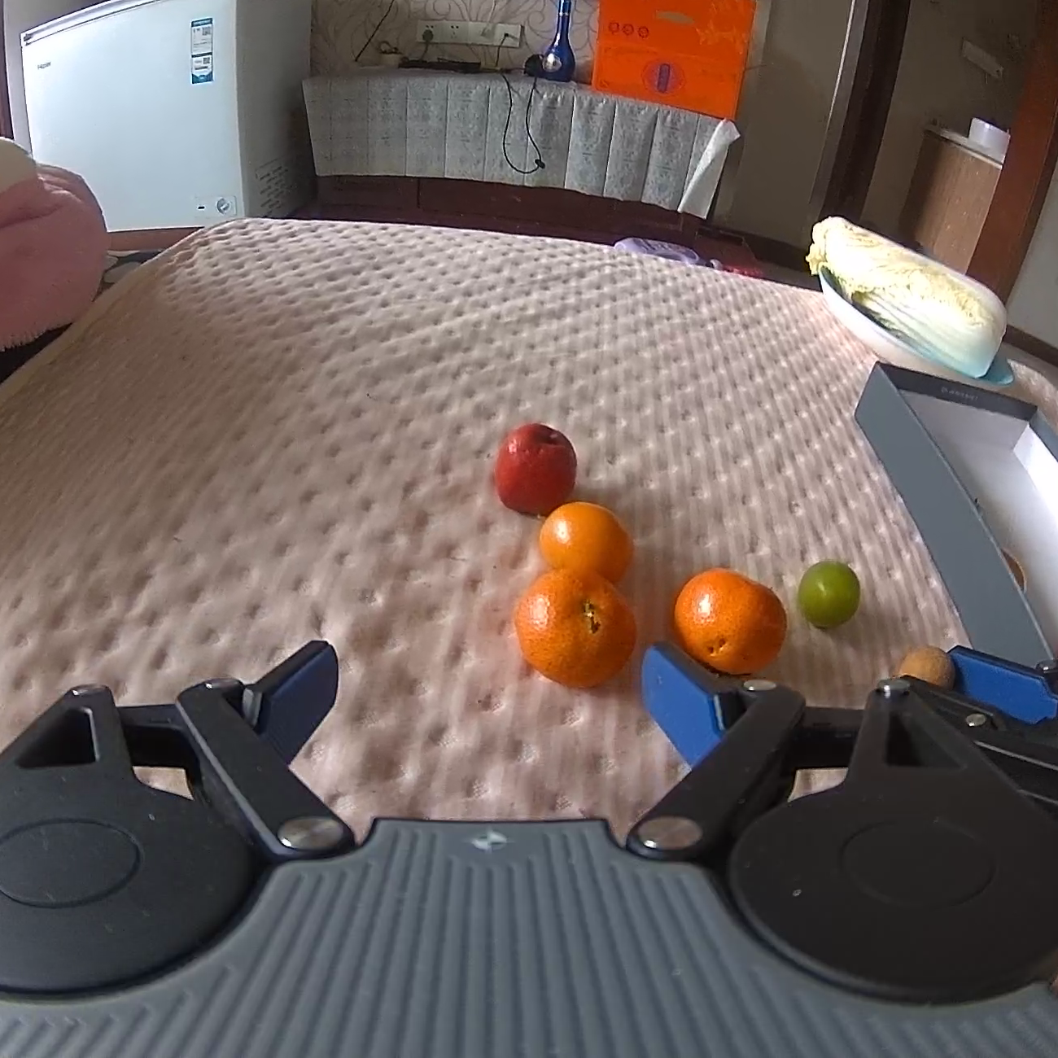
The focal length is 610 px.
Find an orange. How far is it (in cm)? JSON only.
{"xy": [576, 630], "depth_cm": 17.9}
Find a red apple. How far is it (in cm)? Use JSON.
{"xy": [535, 465], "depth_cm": 23.5}
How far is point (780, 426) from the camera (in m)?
0.316
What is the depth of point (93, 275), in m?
0.326
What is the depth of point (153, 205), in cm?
145.4
